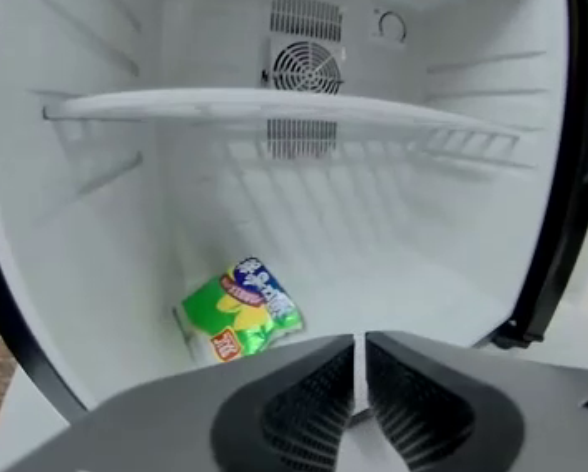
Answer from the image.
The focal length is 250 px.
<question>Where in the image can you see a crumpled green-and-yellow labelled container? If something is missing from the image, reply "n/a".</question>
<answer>[238, 311]</answer>
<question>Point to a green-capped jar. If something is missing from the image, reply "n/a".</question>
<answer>n/a</answer>
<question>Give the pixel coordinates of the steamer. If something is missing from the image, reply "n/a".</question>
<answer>n/a</answer>
